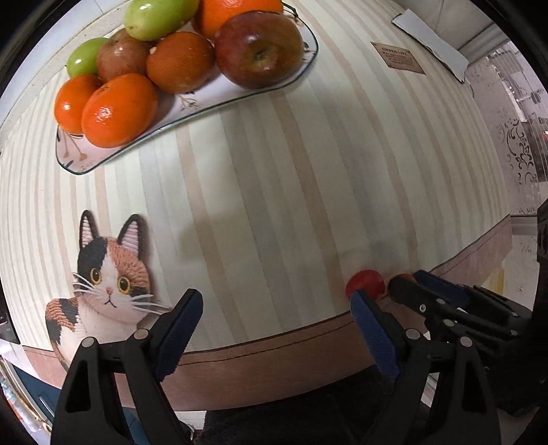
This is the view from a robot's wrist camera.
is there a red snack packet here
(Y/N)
N
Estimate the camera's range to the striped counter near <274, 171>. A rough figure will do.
15 centimetres
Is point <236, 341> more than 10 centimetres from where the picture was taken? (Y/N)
Y
